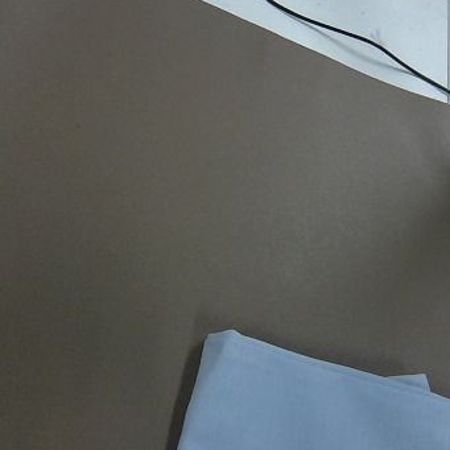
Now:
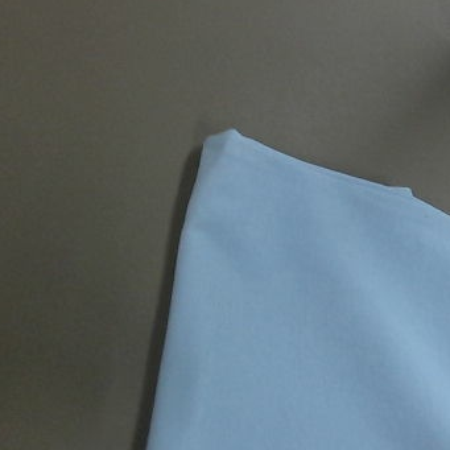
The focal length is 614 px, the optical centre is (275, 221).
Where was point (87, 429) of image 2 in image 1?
out of view
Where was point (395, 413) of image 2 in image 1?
out of view
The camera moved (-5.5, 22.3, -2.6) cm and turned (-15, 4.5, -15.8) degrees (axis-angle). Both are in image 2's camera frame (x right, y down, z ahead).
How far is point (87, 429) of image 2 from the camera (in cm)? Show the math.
Same point in image 1: out of view, so can't triangulate
Depth ≈ 21.5 cm
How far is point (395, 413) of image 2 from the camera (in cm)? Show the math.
Same point in image 1: out of view, so can't triangulate
Depth ≈ 28.9 cm
